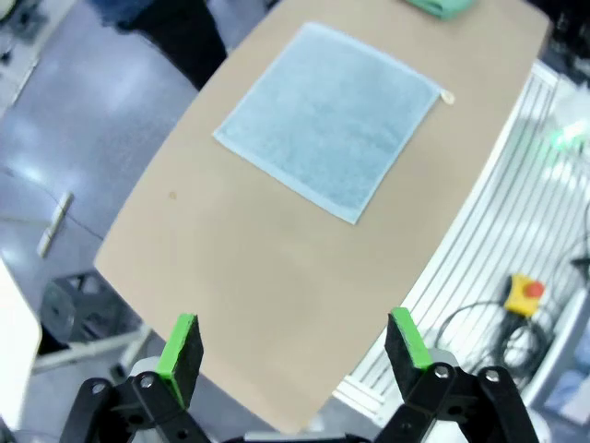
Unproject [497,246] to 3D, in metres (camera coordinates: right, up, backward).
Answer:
(0.467, -0.046, -0.673)

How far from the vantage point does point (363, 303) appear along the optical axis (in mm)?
586

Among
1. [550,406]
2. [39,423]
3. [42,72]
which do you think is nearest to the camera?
[550,406]

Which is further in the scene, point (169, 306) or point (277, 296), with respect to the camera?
point (169, 306)

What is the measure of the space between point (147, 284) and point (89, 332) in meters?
1.267

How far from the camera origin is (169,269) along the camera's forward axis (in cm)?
66.6

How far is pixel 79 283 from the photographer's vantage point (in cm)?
157.4

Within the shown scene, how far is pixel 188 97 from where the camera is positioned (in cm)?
173.5

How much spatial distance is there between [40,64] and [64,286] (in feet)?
7.443

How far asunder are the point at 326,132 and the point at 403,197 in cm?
19.4

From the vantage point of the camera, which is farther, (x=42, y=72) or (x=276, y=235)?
(x=42, y=72)

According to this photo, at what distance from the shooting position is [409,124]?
1.989 ft

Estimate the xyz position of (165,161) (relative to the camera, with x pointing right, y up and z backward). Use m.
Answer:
(-0.287, 0.144, -0.698)

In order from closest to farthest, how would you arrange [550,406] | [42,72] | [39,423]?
[550,406] < [39,423] < [42,72]

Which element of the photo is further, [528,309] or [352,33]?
[352,33]

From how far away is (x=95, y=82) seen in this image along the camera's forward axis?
1.912 m

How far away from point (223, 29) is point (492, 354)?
2061 mm

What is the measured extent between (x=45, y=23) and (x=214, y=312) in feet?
11.267

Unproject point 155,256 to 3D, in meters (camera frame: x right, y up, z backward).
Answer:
(-0.299, -0.063, -0.676)

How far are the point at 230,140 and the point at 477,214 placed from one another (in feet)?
1.881

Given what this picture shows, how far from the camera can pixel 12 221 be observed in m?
1.460

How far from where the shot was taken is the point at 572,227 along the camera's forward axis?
0.635 metres

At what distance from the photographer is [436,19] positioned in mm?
622
